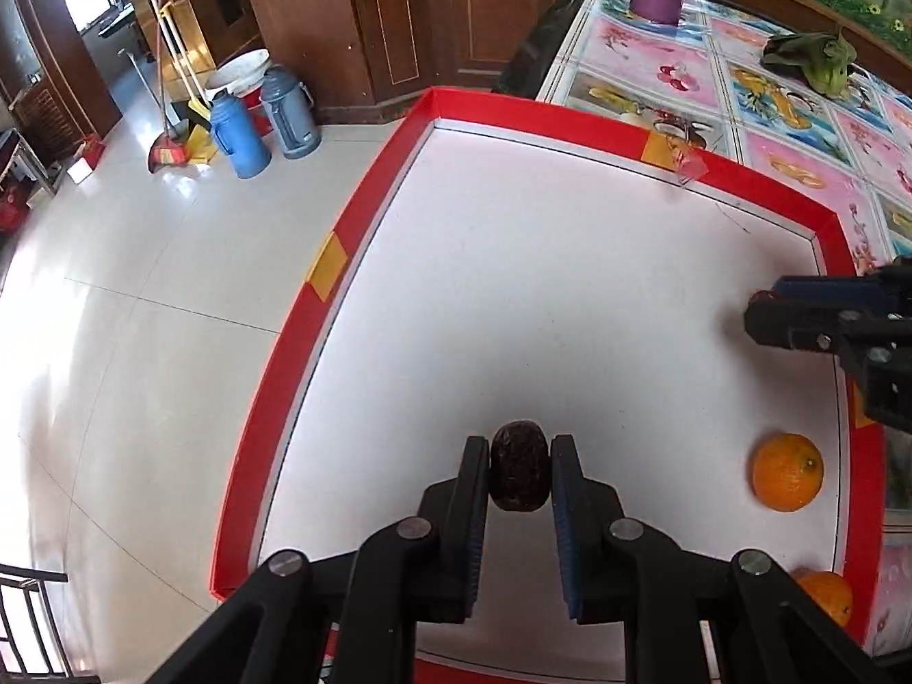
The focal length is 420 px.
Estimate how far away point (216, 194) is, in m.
1.24
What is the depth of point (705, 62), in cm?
32.4
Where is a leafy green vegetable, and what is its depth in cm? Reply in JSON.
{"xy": [811, 61], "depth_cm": 30.3}
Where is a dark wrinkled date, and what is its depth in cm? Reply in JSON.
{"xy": [519, 466], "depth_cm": 11.1}
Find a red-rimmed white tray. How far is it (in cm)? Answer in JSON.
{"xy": [294, 331], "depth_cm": 14.3}
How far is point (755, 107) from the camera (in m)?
0.29
